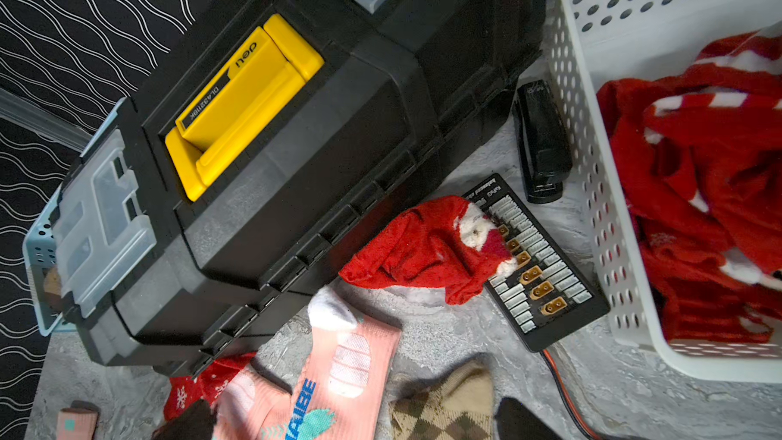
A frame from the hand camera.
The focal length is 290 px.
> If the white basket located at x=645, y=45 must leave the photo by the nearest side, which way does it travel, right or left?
Right.
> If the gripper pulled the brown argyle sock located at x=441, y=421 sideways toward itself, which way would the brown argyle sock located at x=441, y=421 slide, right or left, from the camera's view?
Left.
